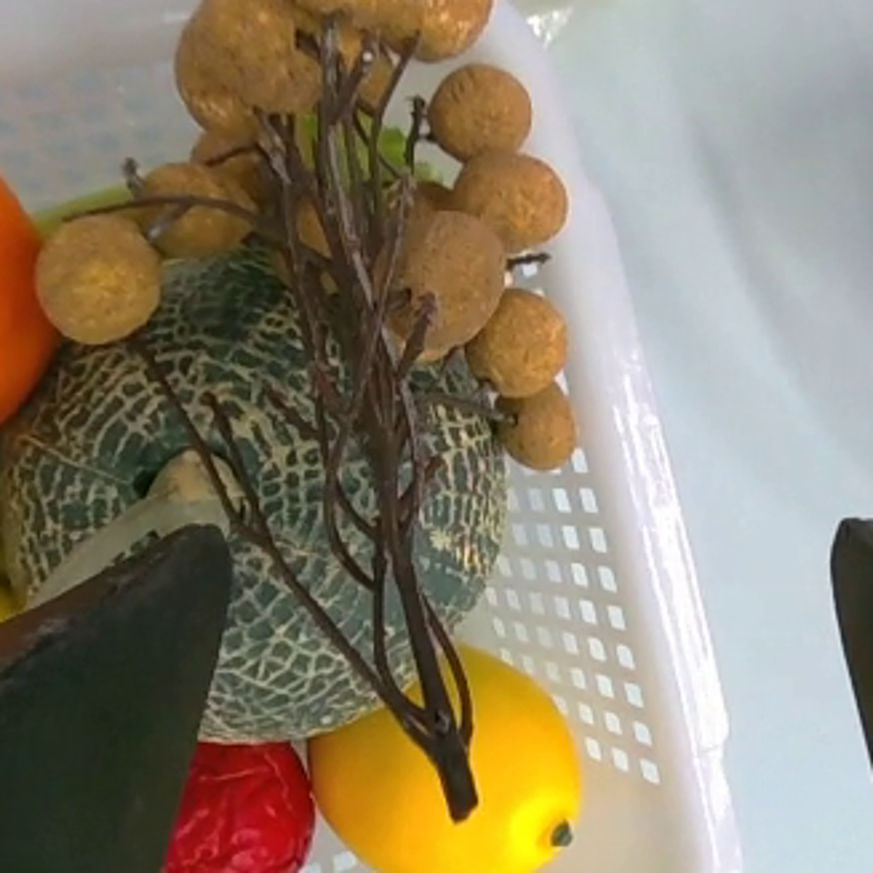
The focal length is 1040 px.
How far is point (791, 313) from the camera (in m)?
0.380
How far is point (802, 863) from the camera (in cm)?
38.0
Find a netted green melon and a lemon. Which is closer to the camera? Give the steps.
Netted green melon: at (94, 433), depth ≈ 21.6 cm
Lemon: at (375, 780), depth ≈ 26.7 cm
Compare the depths: 21.6 < 26.7
Closer: netted green melon
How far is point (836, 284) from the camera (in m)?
0.385
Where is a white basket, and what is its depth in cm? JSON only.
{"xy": [54, 86], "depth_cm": 22.8}
